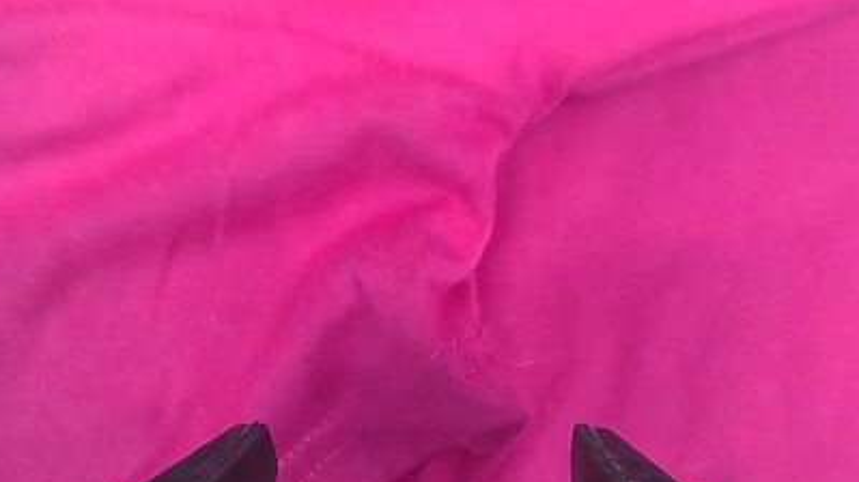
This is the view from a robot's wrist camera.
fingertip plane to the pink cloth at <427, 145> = 62 mm
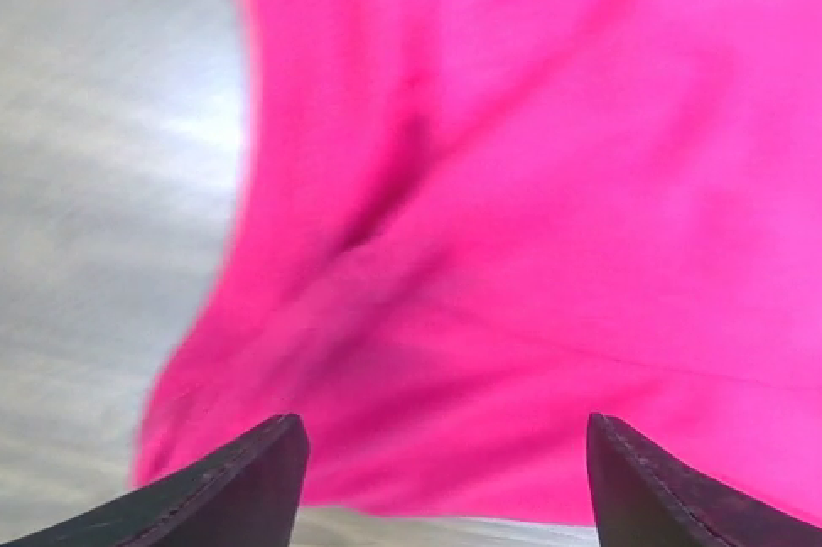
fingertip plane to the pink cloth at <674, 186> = 94 mm
